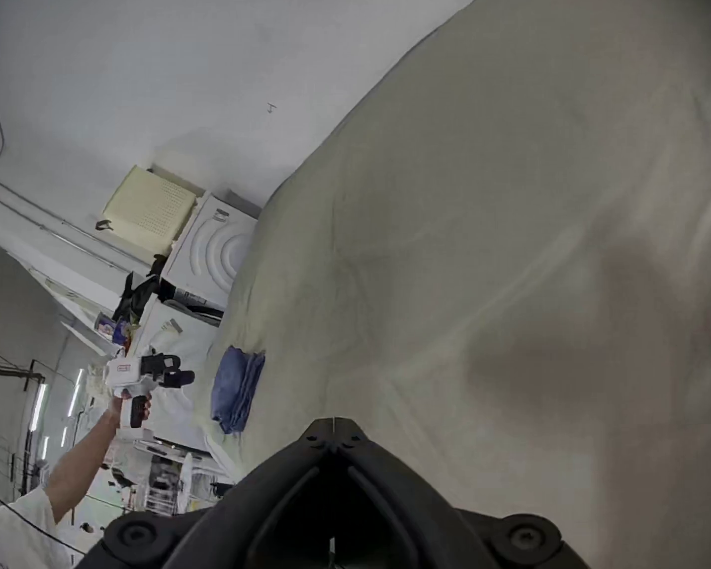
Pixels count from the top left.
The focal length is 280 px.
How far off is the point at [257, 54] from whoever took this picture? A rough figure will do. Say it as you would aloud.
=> Eighty centimetres
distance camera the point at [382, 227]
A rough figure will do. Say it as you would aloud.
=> Thirty-six centimetres
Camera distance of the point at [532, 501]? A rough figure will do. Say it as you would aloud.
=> Ten centimetres
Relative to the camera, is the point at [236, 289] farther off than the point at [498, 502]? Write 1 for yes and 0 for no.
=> 1
